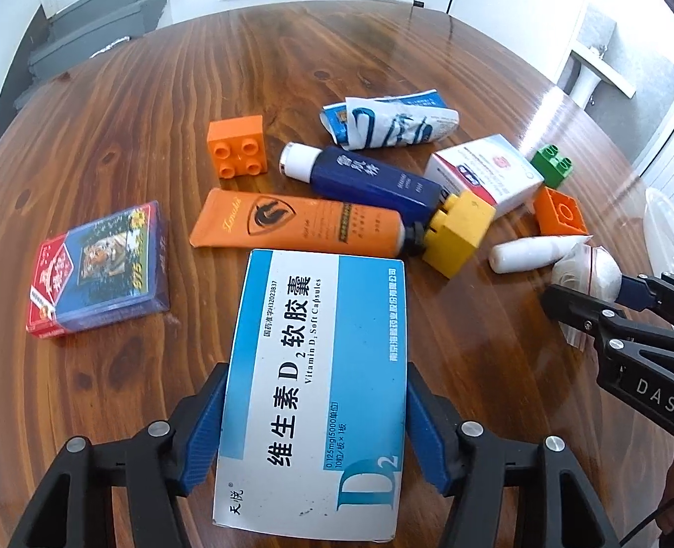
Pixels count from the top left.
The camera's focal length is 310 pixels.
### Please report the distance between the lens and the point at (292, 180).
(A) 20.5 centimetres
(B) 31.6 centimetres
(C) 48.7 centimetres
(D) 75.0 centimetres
(A) 20.5 centimetres

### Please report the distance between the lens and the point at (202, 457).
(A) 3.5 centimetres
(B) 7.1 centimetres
(B) 7.1 centimetres

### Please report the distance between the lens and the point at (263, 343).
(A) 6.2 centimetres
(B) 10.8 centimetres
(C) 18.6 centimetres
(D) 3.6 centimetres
(B) 10.8 centimetres

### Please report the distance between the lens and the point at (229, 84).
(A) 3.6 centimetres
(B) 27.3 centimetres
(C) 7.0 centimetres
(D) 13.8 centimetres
(B) 27.3 centimetres

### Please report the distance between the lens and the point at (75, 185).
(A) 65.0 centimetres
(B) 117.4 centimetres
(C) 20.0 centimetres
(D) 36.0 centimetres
(C) 20.0 centimetres

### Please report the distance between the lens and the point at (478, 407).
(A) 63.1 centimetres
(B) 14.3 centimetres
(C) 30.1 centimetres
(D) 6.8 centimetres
(B) 14.3 centimetres

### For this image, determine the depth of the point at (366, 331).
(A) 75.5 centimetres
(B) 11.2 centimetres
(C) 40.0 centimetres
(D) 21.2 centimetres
(B) 11.2 centimetres

